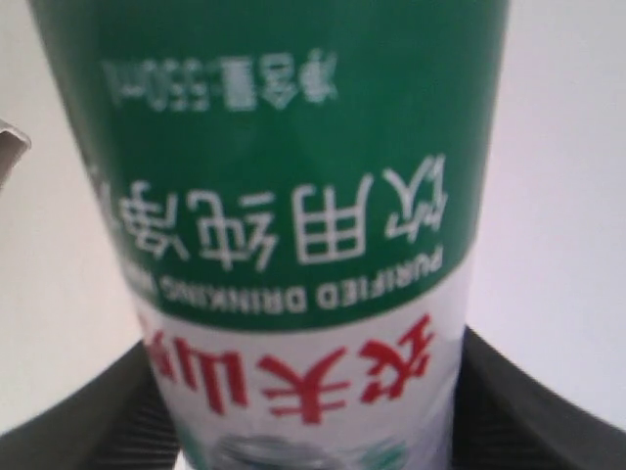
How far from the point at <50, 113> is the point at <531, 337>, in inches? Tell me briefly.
Approximately 18.4 inches.
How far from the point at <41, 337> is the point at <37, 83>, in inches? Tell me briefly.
Approximately 10.7 inches.
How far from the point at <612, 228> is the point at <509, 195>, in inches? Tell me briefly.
Approximately 3.1 inches.
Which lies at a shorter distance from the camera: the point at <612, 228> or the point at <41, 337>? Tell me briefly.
The point at <612, 228> is nearer.
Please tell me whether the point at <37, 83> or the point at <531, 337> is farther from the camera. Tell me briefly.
Looks like the point at <531, 337>.
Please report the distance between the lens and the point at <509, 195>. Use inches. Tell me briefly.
Its depth is about 16.4 inches.
